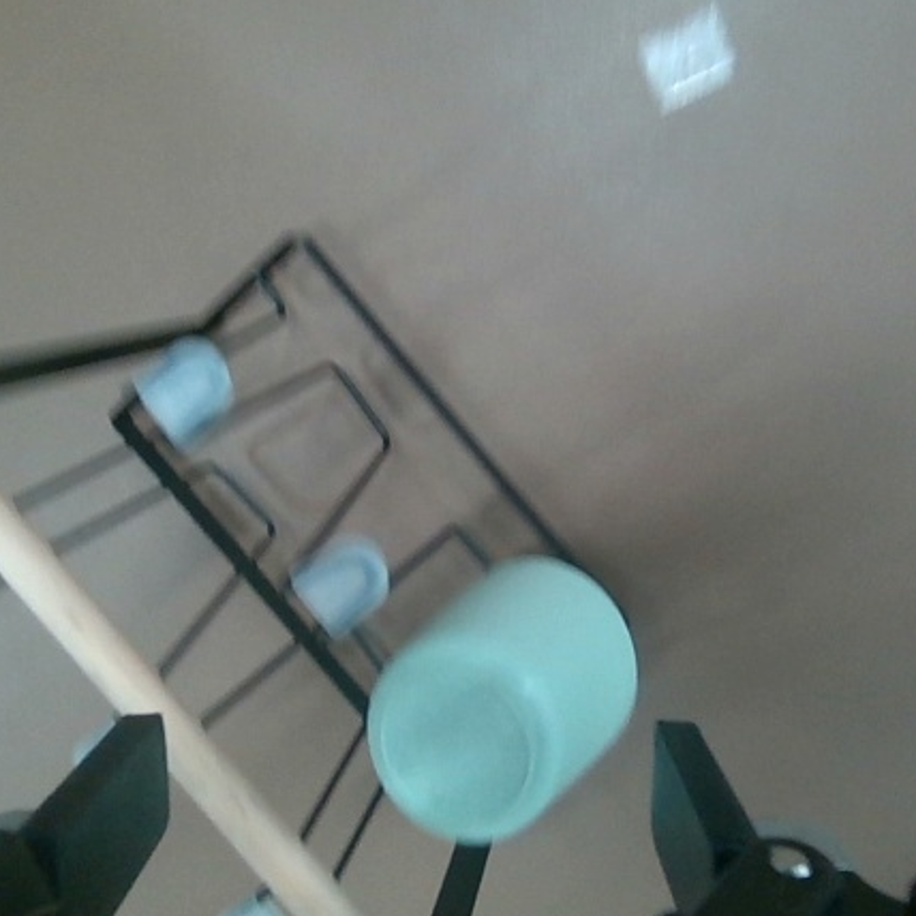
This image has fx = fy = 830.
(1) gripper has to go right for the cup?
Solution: yes
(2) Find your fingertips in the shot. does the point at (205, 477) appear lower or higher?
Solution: higher
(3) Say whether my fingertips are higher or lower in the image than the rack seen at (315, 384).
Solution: lower
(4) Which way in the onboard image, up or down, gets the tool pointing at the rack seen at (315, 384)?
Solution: up
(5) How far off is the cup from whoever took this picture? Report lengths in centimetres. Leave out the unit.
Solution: 24.0
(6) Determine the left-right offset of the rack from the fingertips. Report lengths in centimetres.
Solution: left: 5.7
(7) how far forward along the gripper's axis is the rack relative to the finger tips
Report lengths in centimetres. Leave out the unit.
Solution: 21.6
